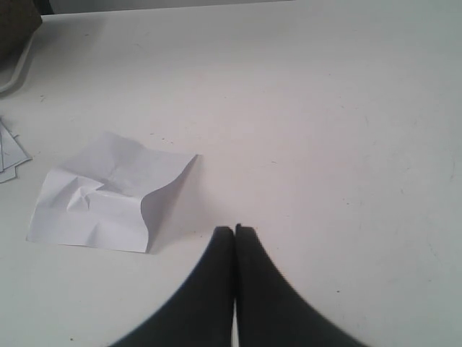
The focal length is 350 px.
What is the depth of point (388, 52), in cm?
49.5
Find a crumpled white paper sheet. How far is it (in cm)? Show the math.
Pixel: (109, 191)
Opposite edges: (44, 180), (166, 211)
Size in the image = sqrt((166 - 44)^2 + (211 - 180)^2) = 126 px
Real size ≈ 10.9 cm
Distance = focal length * real size / size in the image = 350 * 10.9 / 126 = 30.3 cm
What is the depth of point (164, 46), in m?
0.542
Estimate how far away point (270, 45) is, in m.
0.528
